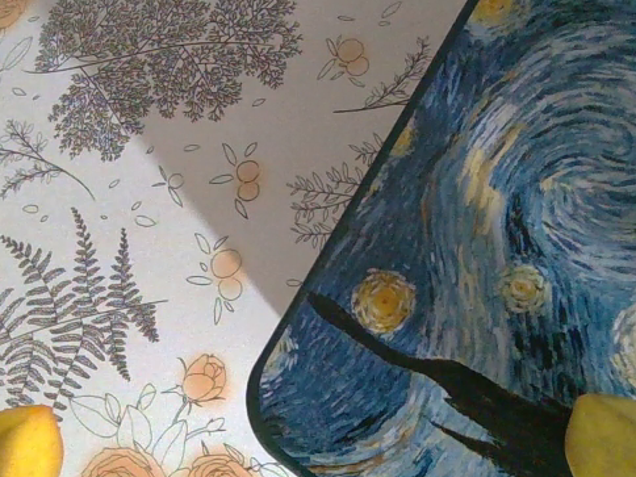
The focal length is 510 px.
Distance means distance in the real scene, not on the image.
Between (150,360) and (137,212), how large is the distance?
0.201 ft

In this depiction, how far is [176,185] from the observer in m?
0.209

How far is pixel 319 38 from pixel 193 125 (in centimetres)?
6.2

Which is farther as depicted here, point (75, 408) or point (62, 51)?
point (62, 51)

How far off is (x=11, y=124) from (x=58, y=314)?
0.317 ft

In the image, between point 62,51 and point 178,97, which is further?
point 62,51

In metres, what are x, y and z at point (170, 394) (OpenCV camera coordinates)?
(-0.057, 0.060, 0.195)

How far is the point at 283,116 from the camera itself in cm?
20.2

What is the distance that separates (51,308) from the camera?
0.215m

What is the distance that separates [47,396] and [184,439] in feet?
0.214

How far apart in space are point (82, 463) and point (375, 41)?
20.2 centimetres

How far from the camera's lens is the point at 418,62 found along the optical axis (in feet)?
0.631

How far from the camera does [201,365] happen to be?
0.635 ft

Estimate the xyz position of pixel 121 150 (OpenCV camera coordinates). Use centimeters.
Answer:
(-8.5, -3.8, 21.9)

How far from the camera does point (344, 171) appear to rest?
192mm

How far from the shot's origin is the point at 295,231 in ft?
0.634

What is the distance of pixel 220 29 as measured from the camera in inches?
8.53

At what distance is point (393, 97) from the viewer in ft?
0.631

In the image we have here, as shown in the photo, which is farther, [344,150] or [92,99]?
[92,99]

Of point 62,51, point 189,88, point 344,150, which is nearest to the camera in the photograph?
point 344,150

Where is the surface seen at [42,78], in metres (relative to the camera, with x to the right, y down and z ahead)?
(-0.130, -0.076, 0.237)

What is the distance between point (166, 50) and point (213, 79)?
2.9 centimetres

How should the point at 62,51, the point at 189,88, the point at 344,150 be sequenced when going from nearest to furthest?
the point at 344,150, the point at 189,88, the point at 62,51
